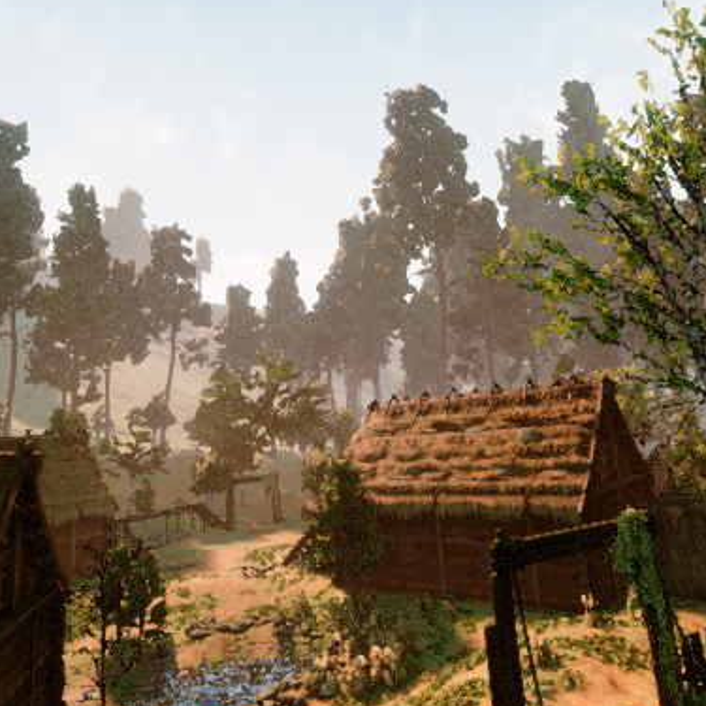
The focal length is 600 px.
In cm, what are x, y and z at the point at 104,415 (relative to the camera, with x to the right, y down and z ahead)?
(-3200, 753, 8112)

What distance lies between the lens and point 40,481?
35992 mm

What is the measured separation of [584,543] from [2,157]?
8515 centimetres

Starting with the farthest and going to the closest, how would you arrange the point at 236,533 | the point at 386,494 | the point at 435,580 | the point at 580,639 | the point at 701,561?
the point at 236,533, the point at 386,494, the point at 435,580, the point at 701,561, the point at 580,639

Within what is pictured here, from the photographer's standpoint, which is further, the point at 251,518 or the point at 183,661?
the point at 251,518

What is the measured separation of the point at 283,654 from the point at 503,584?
16633 millimetres

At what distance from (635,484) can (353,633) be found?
525 inches

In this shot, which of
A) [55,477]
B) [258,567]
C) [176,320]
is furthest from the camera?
[176,320]

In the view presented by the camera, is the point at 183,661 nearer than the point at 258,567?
Yes

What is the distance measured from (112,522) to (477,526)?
2294 cm

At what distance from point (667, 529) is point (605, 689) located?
8.37m

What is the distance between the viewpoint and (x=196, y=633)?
2577 centimetres

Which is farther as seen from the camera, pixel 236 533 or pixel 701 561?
pixel 236 533

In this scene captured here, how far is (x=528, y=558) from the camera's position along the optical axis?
10787mm

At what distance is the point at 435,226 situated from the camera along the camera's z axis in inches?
3065

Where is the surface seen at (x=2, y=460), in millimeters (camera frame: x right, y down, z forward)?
(-9135, 2693, 16671)

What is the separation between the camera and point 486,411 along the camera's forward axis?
27.7 m

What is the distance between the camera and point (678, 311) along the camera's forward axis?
17135 millimetres

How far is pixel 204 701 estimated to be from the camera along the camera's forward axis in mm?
22078

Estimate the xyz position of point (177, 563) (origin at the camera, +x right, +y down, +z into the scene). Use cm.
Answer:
(-995, 1184, 3690)

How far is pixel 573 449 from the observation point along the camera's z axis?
23281 millimetres

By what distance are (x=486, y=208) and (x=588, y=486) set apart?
6048 centimetres

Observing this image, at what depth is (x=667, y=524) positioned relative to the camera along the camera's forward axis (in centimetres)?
2054
